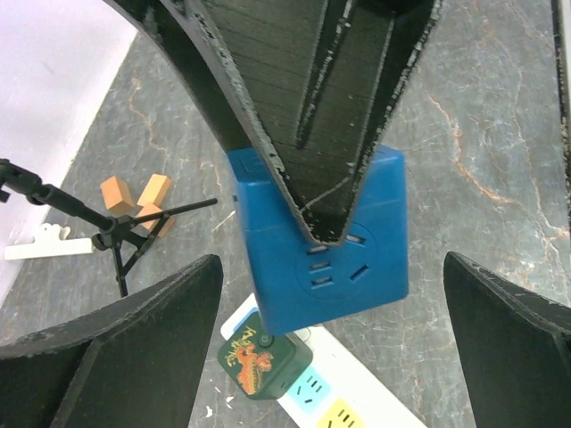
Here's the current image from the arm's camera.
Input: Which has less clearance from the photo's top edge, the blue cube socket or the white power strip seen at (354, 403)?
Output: the blue cube socket
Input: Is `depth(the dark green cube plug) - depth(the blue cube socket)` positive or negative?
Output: positive
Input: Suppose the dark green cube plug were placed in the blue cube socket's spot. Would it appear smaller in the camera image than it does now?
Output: no
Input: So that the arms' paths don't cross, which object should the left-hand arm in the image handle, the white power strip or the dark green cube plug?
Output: the dark green cube plug
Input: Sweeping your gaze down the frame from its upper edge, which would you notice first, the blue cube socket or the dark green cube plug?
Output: the blue cube socket
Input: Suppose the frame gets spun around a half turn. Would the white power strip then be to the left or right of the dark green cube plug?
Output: left
